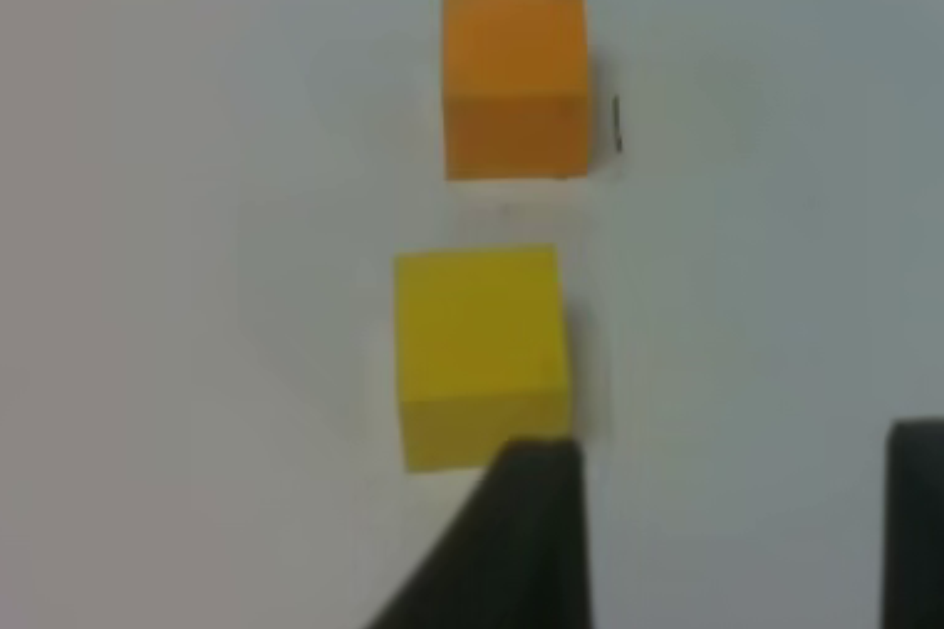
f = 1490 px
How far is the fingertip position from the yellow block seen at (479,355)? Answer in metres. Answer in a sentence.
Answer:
The fingertips are 0.233 m from the yellow block seen at (479,355).
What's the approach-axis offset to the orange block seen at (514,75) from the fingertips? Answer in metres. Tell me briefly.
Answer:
The orange block seen at (514,75): 0.271 m.
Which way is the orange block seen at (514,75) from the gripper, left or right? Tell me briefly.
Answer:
Left, as far as I can tell.
